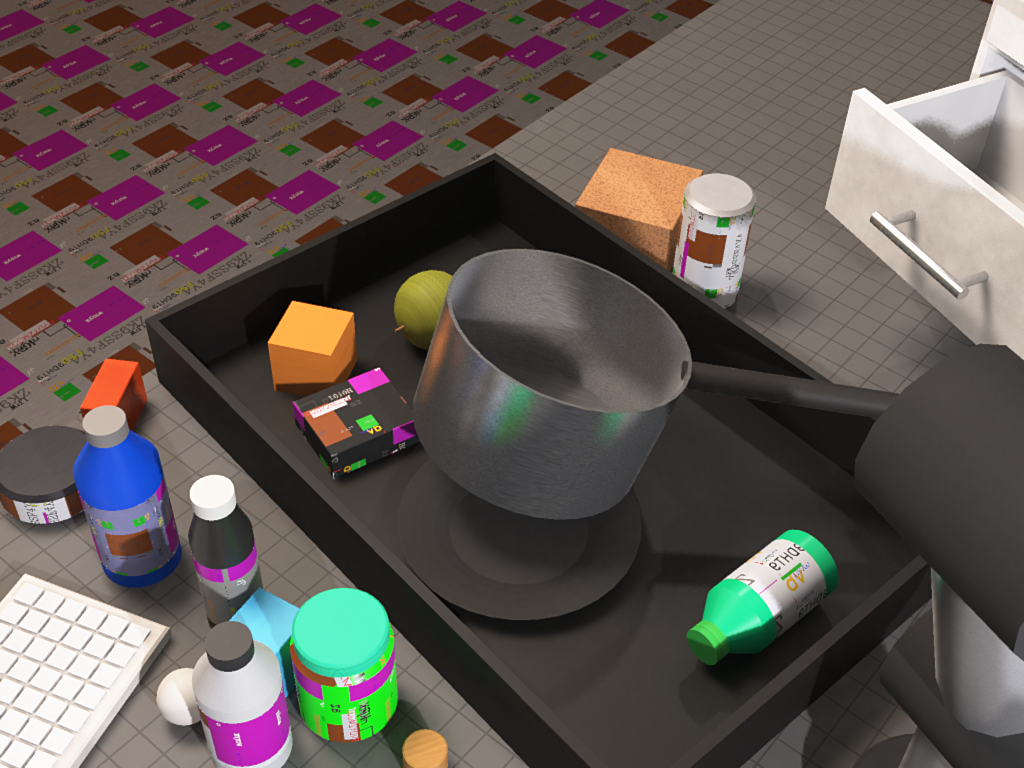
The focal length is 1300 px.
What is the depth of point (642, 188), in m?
1.297
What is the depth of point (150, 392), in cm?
116.5
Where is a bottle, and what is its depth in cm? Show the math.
Pixel: (764, 597)
Endpoints: (694, 653), (825, 548)
Apparent size = sqrt((825 - 694)**2 + (653 - 548)**2) = 168 px
True size ~ 12.9 cm
Distance from the camera = focal length * true size / apparent size = 1300 * 12.9 / 168 = 99.8 cm
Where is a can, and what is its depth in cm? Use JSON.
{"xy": [41, 475], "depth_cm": 104.6}
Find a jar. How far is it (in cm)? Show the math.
Pixel: (344, 664)
Endpoints: (338, 588), (348, 741)
Apparent size = sqrt((348 - 338)**2 + (741 - 588)**2) = 153 px
True size ~ 11.0 cm
Distance from the camera = focal length * true size / apparent size = 1300 * 11.0 / 153 = 93.5 cm
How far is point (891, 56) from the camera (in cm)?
161.9
